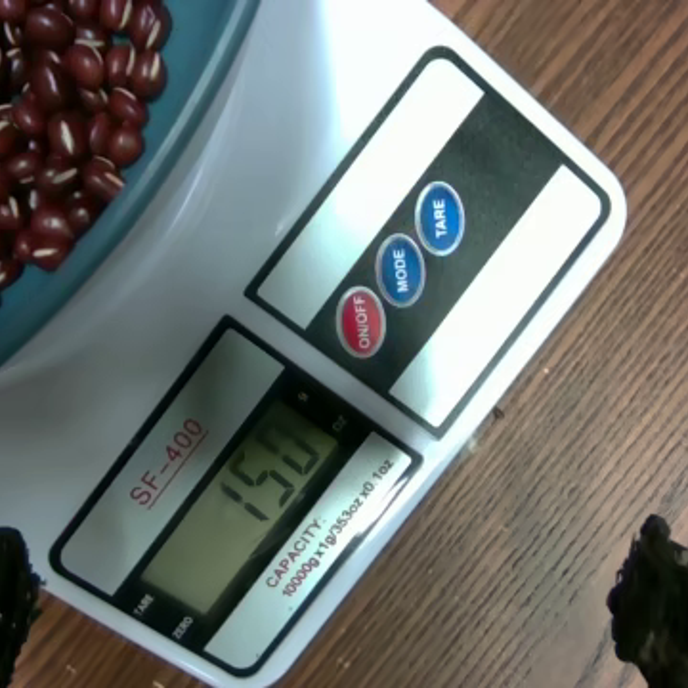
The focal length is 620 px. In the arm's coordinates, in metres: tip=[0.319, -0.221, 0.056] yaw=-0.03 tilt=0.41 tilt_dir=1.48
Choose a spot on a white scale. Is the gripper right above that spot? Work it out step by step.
White scale: at (207, 442)
Where the gripper would land: (329, 483)
Gap right in the image: about -0.026 m
Gap up in the image: about 0.010 m
Image right, in the arm's axes = (cos(yaw), sin(yaw)) = (cos(-0.03), sin(-0.03)) = (1.000, -0.030)
Image up, in the arm's axes = (-sin(yaw), cos(yaw)) = (0.030, 1.000)
Move = gap right * image right + gap up * image up = -0.026 * (1.000, -0.030) + 0.010 * (0.030, 1.000) = (-0.026, 0.011) m
Target = tip + move = (0.319, -0.221) + (-0.026, 0.011) = (0.293, -0.210) m
Length of the move = sqrt((-0.026)^2 + 0.011^2) = 0.028 m
Lined up (within 0.02 m)? 0.028 >= 0.02, so no
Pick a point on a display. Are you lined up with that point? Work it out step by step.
Display: at (283, 451)
Where the gripper would land: (329, 483)
Gap right in the image: about -0.010 m
Gap up in the image: about 0.008 m
Image right, in the arm's axes = (cos(yaw), sin(yaw)) = (cos(-0.03), sin(-0.03)) = (1.000, -0.030)
Image up, in the arm's axes = (-sin(yaw), cos(yaw)) = (0.030, 1.000)
Move = gap right * image right + gap up * image up = -0.010 * (1.000, -0.030) + 0.008 * (0.030, 1.000) = (-0.010, 0.008) m
Target = tip + move = (0.319, -0.221) + (-0.010, 0.008) = (0.309, -0.213) m
Length of the move = sqrt((-0.010)^2 + 0.008^2) = 0.013 m
Lined up (within 0.02 m)? 0.013 < 0.02, so yes
